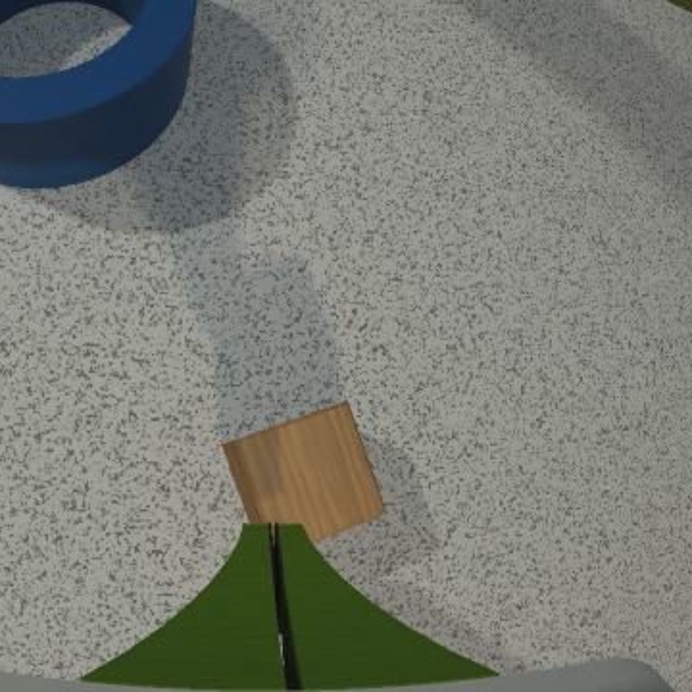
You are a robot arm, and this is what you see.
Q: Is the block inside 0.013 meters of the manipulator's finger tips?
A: No
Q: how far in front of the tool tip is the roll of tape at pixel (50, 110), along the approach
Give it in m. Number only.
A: 0.033
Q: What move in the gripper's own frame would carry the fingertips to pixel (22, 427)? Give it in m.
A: 0.083 to the left, 0.019 up, 0.047 forward
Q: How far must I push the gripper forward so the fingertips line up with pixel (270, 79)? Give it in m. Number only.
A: 0.105
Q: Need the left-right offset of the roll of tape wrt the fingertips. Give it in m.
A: 0.066 to the left
